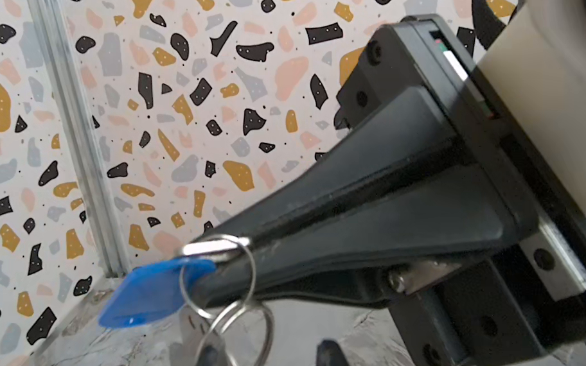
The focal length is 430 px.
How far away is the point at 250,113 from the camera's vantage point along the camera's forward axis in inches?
27.07

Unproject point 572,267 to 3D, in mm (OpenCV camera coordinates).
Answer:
(73, 20, 122)

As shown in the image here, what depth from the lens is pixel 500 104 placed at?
135mm

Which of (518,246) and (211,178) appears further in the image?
(211,178)

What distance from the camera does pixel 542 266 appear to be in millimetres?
128

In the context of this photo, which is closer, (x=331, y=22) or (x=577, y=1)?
(x=577, y=1)

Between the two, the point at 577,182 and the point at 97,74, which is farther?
the point at 97,74

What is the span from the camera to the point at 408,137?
0.12 metres

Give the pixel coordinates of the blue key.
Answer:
(155, 295)

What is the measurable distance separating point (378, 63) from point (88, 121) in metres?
0.72

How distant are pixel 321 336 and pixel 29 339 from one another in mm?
441

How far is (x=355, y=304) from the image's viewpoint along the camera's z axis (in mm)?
152

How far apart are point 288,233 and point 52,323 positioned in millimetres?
736

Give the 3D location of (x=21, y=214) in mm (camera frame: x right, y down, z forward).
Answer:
(-416, 42, 644)

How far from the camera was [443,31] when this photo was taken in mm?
144

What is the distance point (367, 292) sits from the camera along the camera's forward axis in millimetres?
149

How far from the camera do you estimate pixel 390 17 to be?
600 millimetres

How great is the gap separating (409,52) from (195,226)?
27.57 inches
